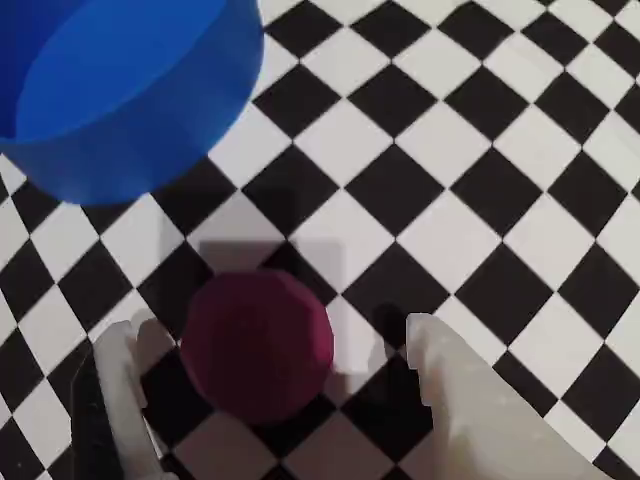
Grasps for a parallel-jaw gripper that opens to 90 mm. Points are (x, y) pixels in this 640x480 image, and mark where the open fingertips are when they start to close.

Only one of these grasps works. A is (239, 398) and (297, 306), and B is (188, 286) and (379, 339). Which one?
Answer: B

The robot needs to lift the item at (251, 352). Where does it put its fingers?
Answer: [[209, 446], [330, 255]]

